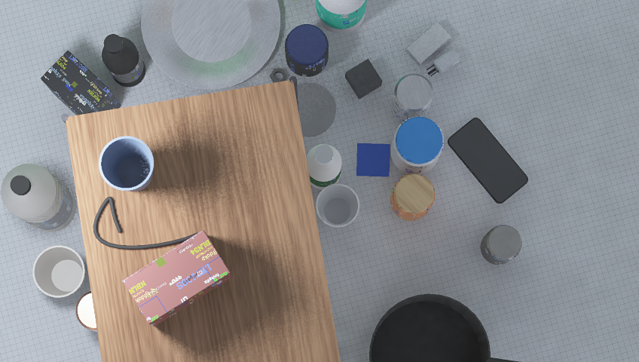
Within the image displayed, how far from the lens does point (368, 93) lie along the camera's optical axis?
296.0 cm

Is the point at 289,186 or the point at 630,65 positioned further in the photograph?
the point at 630,65

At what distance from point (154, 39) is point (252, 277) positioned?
0.799 m

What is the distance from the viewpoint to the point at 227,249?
2.288 meters

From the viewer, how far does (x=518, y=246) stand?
2.820m

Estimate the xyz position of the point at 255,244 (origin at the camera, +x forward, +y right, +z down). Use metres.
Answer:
(2.288, -0.087, 0.086)

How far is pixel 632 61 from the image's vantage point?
2972 millimetres

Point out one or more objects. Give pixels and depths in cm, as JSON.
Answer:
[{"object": "bottle", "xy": [123, 60], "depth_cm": 279.9}, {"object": "cup", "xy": [59, 271], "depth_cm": 292.0}]

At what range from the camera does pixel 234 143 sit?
2306 millimetres

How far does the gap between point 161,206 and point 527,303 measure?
86.5 centimetres

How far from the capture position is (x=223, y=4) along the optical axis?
117.30 inches

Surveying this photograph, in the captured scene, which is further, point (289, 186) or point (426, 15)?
point (426, 15)

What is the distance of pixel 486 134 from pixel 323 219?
32.9 cm

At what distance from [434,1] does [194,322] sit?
0.946 metres

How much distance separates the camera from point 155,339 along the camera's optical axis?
2.272 meters

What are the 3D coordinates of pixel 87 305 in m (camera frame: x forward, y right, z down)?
(2.795, -0.383, 0.206)

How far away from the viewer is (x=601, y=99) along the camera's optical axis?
2963 mm

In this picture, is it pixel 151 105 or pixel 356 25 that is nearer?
pixel 151 105
